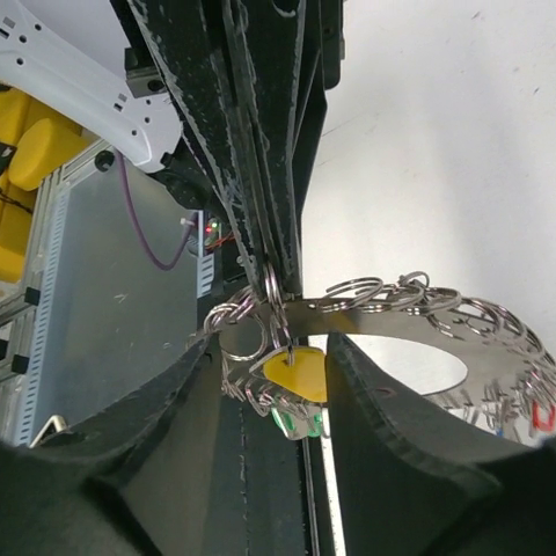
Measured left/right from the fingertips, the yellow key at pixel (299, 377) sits 0.9 cm to the right.
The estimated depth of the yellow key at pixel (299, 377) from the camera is 17.0 cm.
